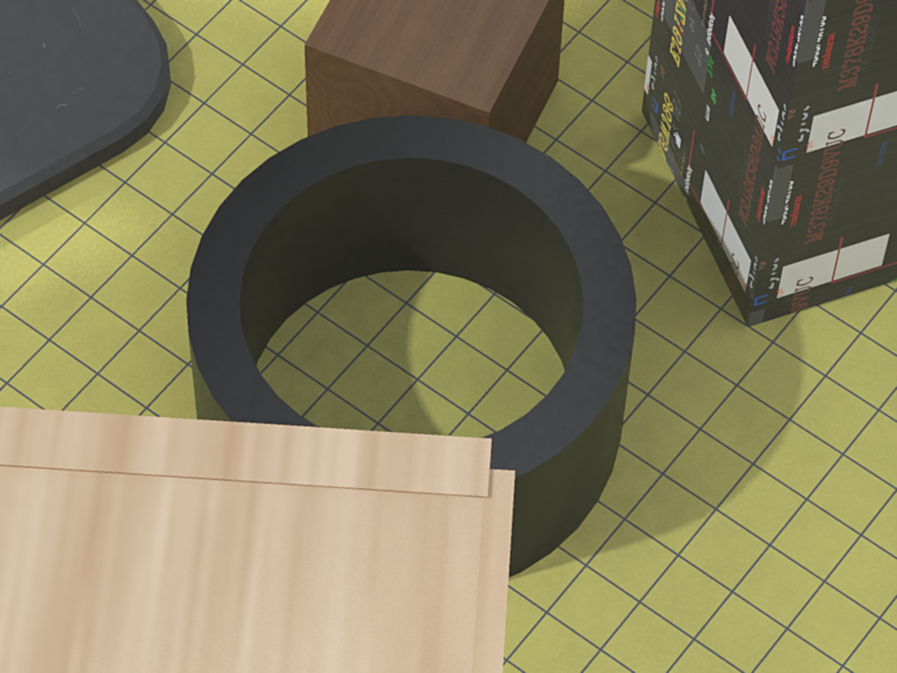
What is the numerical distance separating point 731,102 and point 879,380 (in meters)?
0.081

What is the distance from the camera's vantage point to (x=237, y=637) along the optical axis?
16.39 inches

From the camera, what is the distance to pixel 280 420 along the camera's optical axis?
679 millimetres

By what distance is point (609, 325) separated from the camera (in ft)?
2.273

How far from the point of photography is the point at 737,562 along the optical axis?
2.352ft

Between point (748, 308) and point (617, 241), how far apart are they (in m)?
0.053

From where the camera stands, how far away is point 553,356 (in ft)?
2.442

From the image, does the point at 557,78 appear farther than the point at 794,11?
Yes

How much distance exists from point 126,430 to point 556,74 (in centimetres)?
36.4

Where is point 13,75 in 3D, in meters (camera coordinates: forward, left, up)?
(0.771, 0.107, 0.064)

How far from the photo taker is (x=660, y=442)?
73.3 centimetres

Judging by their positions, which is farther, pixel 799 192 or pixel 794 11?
pixel 799 192

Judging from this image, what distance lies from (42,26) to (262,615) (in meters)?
0.386

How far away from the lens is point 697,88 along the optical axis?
28.74 inches

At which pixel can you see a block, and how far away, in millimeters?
[434, 61], 730 millimeters

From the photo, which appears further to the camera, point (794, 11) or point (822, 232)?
point (822, 232)

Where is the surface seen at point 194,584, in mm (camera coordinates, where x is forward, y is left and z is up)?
(420, 34, -33)

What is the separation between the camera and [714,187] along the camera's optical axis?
2.429 ft
